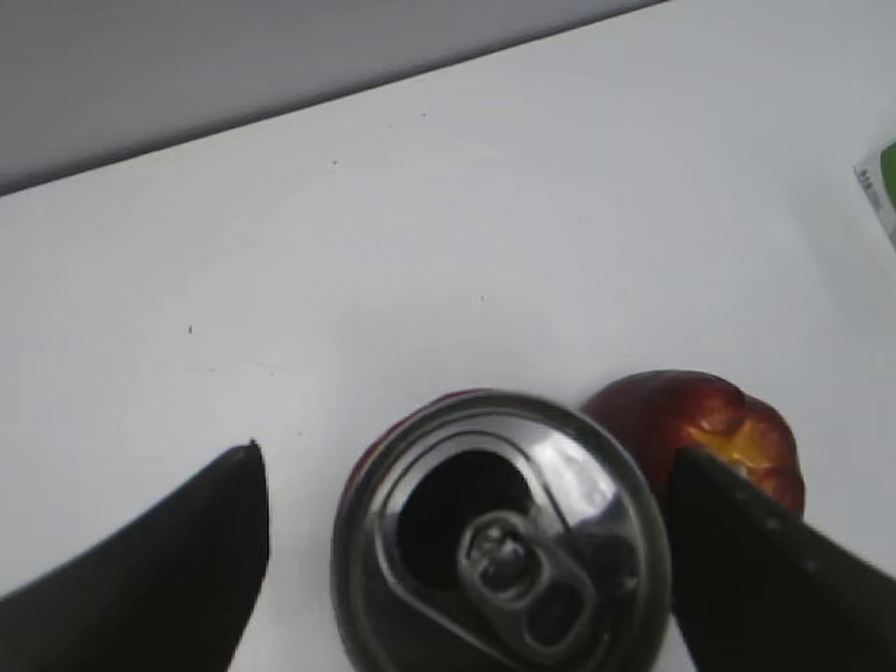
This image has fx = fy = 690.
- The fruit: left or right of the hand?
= right
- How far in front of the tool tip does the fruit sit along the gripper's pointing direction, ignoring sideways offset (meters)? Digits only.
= 0.078
